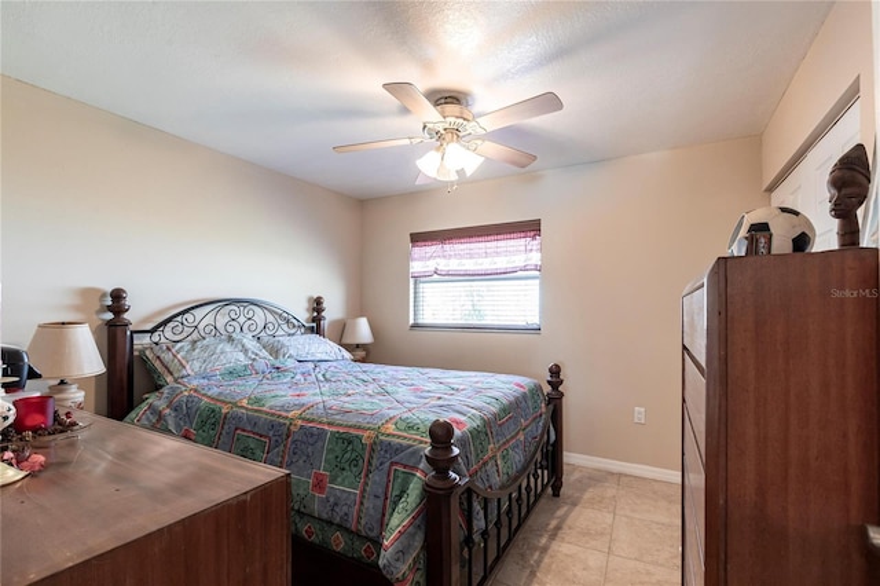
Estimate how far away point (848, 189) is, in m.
0.76
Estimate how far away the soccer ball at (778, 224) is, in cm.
83.8
